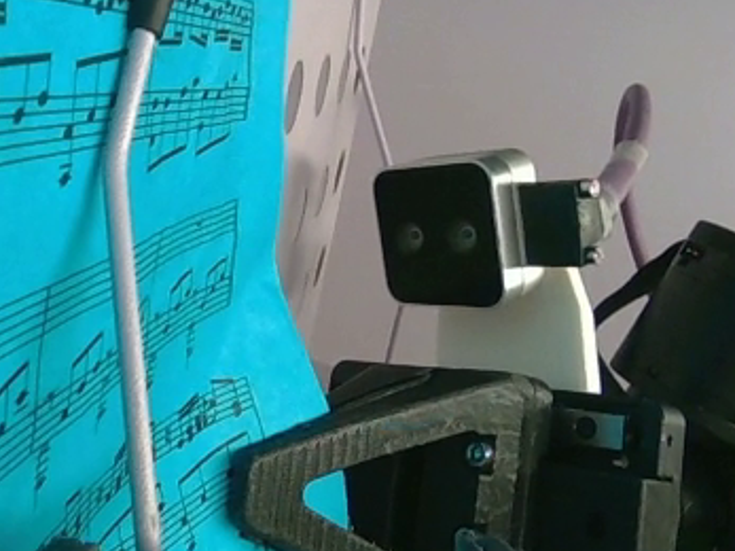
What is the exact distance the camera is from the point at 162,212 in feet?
0.427

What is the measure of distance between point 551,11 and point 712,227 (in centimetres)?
48.3

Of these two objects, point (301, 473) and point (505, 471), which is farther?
point (505, 471)

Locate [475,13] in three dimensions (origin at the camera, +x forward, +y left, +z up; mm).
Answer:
(730, -91, 225)

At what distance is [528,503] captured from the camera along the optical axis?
0.206m

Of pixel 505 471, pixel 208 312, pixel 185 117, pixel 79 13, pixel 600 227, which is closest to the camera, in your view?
pixel 79 13

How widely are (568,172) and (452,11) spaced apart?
17.2 centimetres

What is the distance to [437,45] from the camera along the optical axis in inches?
29.23

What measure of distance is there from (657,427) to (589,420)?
0.016 m

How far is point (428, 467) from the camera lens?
20.7cm

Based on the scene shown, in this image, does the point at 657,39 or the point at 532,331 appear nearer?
the point at 532,331

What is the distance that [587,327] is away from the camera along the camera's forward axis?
0.241 metres

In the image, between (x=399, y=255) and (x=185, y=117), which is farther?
(x=399, y=255)

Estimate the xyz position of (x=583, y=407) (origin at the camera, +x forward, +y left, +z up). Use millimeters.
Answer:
(217, -54, -34)

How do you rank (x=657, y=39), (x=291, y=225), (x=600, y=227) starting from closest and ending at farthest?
(x=600, y=227)
(x=291, y=225)
(x=657, y=39)

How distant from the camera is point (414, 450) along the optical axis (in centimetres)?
21.6

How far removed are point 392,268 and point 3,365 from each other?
17.0cm

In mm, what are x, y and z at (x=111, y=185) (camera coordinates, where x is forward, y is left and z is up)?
(103, 33, 11)

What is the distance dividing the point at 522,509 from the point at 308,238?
0.455 feet

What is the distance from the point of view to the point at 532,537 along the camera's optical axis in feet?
0.687

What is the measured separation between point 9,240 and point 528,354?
0.598ft

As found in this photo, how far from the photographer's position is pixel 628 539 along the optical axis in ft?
0.647

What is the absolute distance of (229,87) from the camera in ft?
0.491
